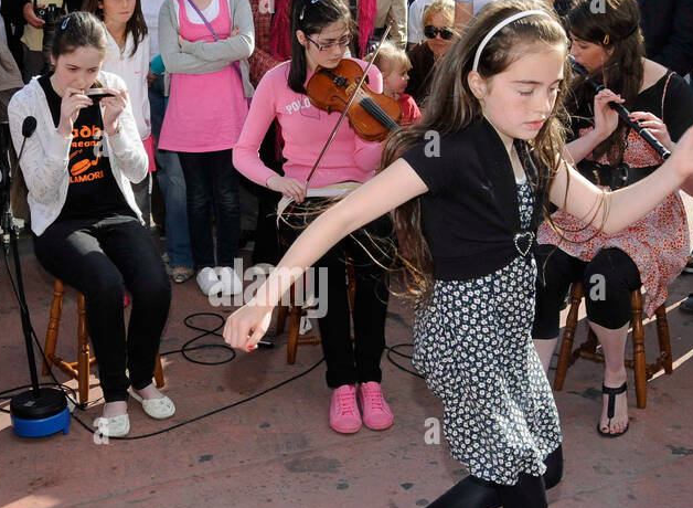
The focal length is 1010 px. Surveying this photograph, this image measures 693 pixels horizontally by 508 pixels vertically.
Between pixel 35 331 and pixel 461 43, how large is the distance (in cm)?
325

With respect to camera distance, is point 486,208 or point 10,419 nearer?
point 486,208

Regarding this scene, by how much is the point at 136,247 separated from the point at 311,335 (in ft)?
3.94

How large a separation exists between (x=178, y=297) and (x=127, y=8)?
1.64 metres

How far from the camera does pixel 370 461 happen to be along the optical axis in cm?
408

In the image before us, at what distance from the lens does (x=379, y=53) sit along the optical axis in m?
4.73

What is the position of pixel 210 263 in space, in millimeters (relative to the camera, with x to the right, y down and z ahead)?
(-810, 57, 5992)

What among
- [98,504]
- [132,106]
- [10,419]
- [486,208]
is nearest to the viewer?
[486,208]

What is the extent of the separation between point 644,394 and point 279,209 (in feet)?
5.84

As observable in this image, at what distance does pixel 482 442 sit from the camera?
2.84m

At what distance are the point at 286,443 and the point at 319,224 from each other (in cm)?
181

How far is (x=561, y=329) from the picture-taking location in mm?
4976

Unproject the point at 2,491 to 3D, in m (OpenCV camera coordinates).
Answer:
(-1.34, 0.92, 3.81)

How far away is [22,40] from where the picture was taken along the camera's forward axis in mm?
6327

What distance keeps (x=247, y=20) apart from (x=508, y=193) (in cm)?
310

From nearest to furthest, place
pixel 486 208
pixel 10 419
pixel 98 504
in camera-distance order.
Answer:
pixel 486 208 < pixel 98 504 < pixel 10 419

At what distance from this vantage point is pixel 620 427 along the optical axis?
4289mm

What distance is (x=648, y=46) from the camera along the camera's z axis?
5.30m

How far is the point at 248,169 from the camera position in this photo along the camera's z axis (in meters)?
4.67

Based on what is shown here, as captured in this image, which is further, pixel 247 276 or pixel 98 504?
pixel 247 276

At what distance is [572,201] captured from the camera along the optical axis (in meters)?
3.08

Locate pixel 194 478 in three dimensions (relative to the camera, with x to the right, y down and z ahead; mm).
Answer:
(-596, 882, 3904)

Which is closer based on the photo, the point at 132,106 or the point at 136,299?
the point at 136,299
